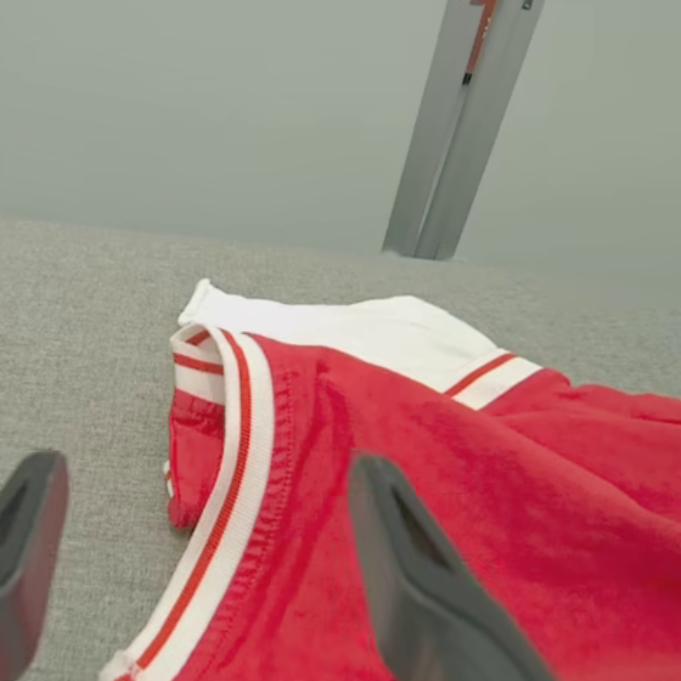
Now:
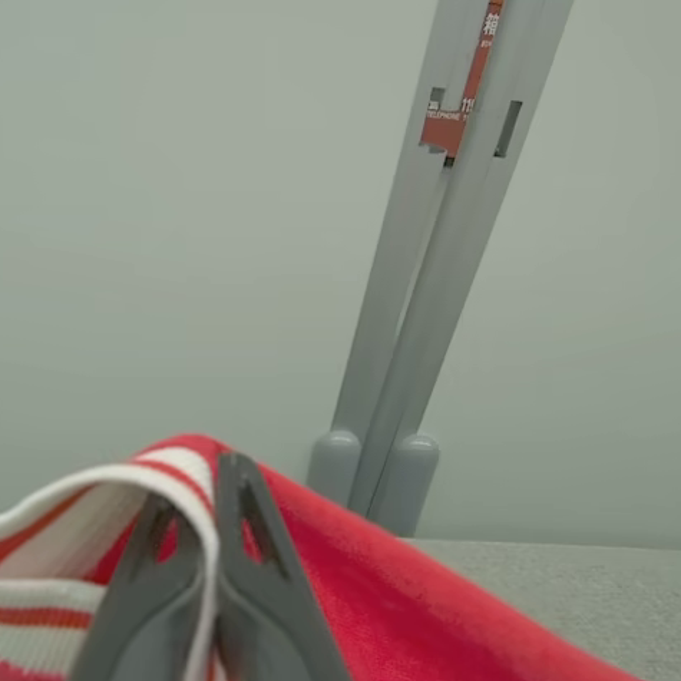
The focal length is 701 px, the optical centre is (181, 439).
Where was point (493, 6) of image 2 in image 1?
out of view
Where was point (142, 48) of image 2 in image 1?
out of view
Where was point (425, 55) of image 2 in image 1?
out of view
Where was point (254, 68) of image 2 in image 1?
out of view
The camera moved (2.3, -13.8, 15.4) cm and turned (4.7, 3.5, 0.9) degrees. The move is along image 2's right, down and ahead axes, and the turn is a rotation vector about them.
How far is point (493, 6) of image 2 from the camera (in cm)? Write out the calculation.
Same point in image 1: out of view, so can't triangulate
Estimated depth ≈ 40.2 cm
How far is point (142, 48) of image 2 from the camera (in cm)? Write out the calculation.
Same point in image 1: out of view, so can't triangulate
Estimated depth ≈ 41.1 cm
